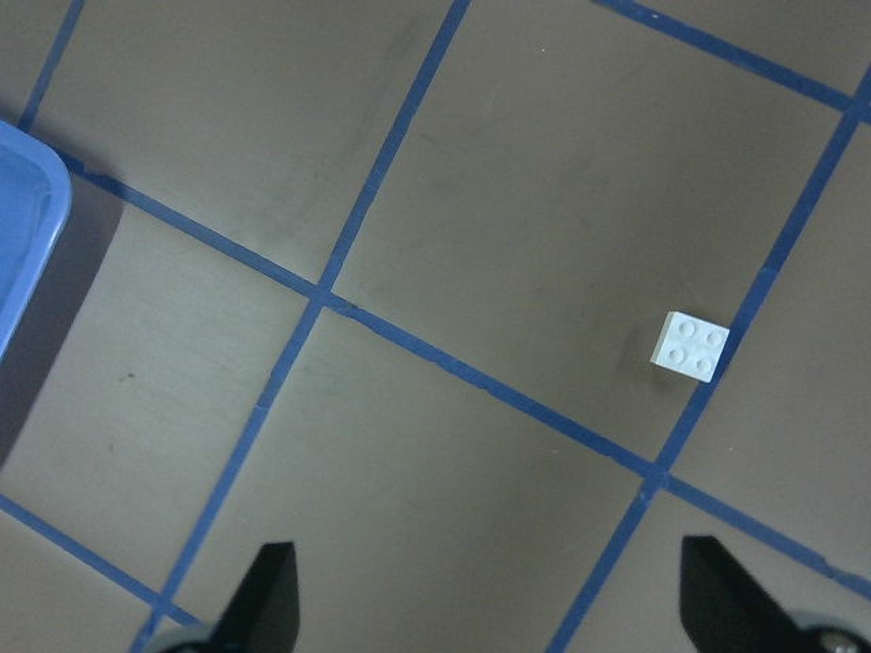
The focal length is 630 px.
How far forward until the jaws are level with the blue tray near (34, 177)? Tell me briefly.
Estimated 29.1 centimetres.

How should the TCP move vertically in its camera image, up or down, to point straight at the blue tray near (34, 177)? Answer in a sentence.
Move the hand up.

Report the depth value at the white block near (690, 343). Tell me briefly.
Roughly 35.8 centimetres from the viewpoint.

